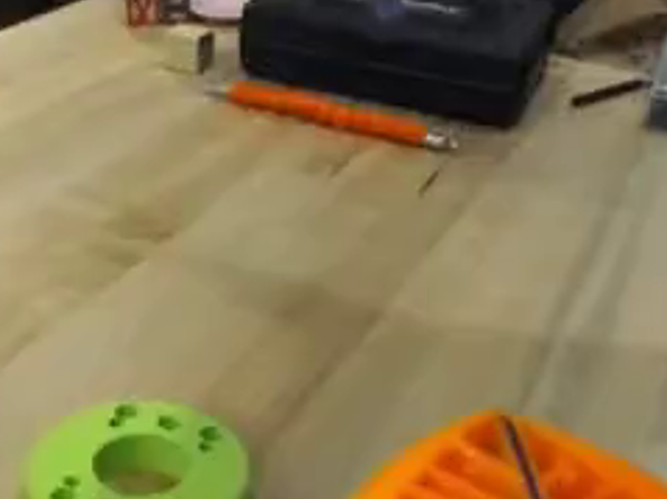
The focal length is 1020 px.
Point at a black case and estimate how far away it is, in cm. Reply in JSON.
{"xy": [447, 59], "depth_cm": 76.9}
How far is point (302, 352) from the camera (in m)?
0.51
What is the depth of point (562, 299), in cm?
57.4
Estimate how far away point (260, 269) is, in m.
0.58
